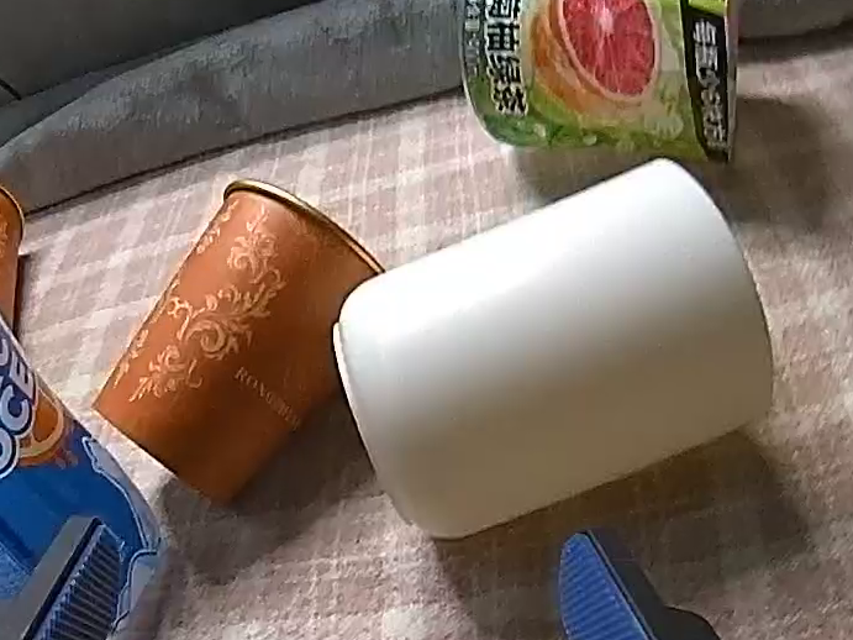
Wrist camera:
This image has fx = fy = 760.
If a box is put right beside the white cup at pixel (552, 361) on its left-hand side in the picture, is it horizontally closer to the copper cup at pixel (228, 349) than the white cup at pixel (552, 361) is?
yes

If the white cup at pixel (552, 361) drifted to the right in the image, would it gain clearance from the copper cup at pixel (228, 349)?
yes

